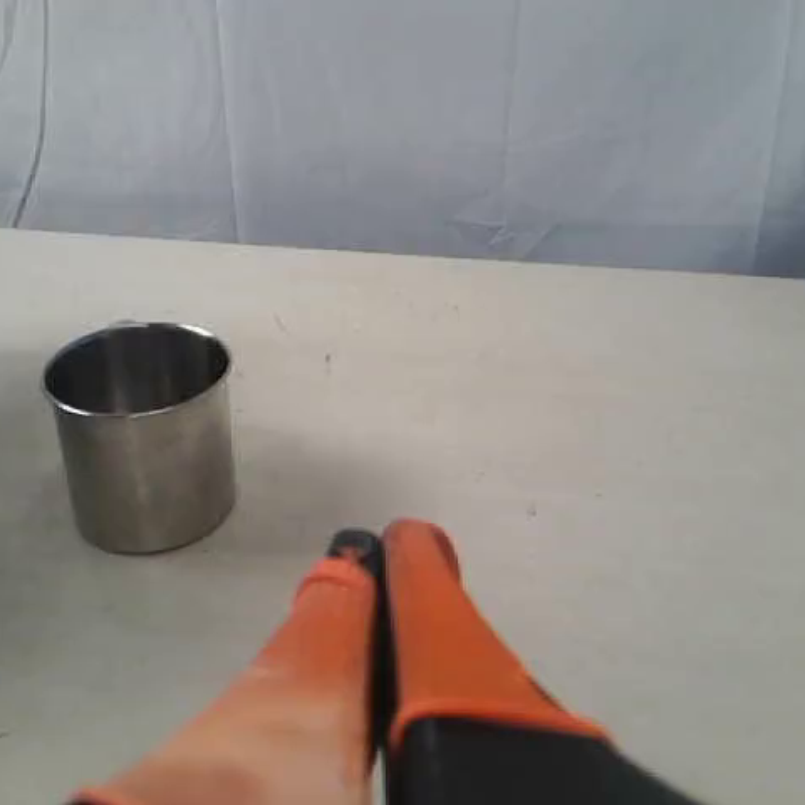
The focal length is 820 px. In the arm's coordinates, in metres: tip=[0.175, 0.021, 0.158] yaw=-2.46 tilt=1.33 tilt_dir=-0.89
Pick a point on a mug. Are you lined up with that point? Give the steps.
Mug: at (143, 436)
Where the gripper would land if it went straight down: below the image
Offset right in the image ≈ -0.103 m
Offset up in the image ≈ 0.198 m
Image right, in the arm's axes = (cos(yaw), sin(yaw)) = (cos(-2.46), sin(-2.46)) = (-0.777, -0.630)
Image up, in the arm's axes = (-sin(yaw), cos(yaw)) = (0.630, -0.777)
Move = offset right * image right + offset up * image up = -0.103 * (-0.777, -0.630) + 0.198 * (0.630, -0.777) = (0.205, -0.089) m
Target = tip + move = (0.175, 0.021) + (0.205, -0.089) = (0.380, -0.068) m
Length of the move = sqrt(0.205^2 + (-0.089)^2) = 0.223 m
Lined up (within 0.02 m)? 0.223 >= 0.02, so no
